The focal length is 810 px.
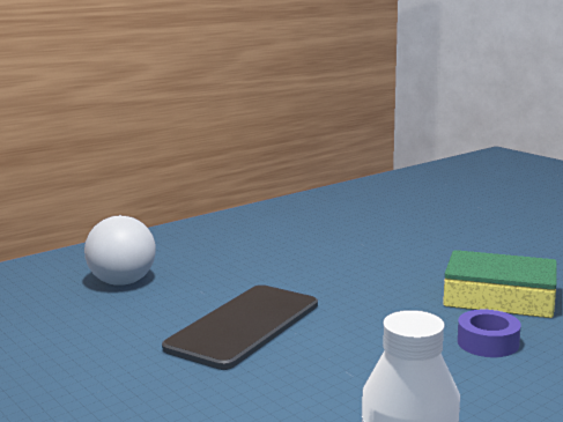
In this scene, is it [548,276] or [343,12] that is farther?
[343,12]

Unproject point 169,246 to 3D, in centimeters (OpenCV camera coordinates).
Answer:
(-12.3, 3.9, 90.1)

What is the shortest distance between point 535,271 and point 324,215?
330 millimetres

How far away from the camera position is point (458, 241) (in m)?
0.902

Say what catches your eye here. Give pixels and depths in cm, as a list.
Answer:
- sponge (501, 283): 71.0 cm
- phone (239, 326): 68.6 cm
- bottle (410, 408): 39.4 cm

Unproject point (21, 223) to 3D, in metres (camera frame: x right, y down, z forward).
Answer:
(-0.355, 0.018, 1.133)

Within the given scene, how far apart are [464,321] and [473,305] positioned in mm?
68

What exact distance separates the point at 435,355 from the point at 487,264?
0.364 m

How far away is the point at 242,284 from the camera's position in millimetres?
793

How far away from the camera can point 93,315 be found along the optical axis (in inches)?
28.91

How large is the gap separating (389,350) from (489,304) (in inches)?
13.53

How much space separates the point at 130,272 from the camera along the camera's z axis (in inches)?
30.35

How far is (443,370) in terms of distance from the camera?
404 millimetres

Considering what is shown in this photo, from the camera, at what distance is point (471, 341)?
64.5cm

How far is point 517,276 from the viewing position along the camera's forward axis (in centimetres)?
71.1

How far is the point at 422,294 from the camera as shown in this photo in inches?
30.03
